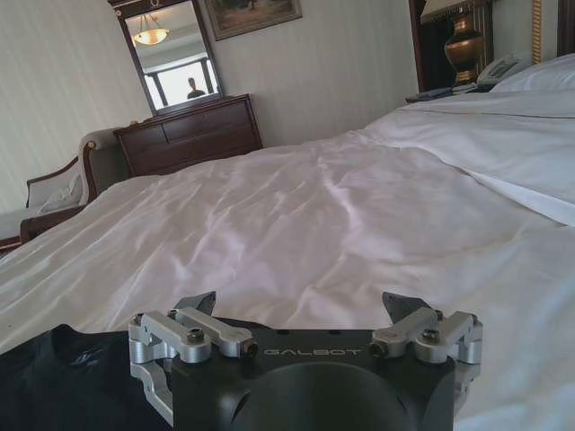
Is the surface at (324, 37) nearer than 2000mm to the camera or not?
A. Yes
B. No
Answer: B
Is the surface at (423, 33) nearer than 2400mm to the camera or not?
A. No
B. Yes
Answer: A
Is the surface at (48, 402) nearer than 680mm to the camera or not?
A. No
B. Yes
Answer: B
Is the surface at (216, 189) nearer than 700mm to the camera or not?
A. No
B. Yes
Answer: A
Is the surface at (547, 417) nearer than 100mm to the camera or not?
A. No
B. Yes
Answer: A
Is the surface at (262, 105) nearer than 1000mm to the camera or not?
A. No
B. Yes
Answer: A
